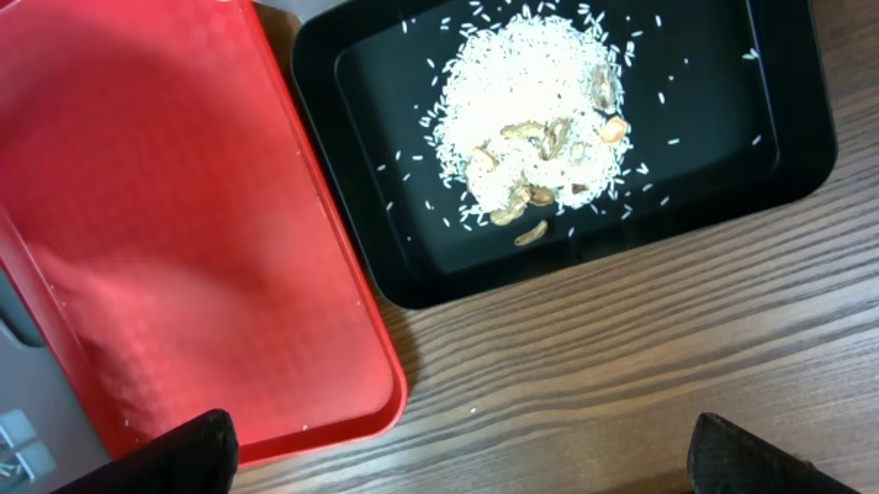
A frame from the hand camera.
L/R of the black tray at pixel (739, 99) w.r.t. gripper: right
Cam view up-or-down from the gripper axis for the black tray at pixel (739, 99): up
the black tray at pixel (739, 99) ahead of fingertips along the tool axis (cm): 22.2
L/R offset from the jaws to the red tray at pixel (180, 263) (cm; positive means right): -22.5
tool tip to the red tray at pixel (180, 263) along axis (cm): 26.5
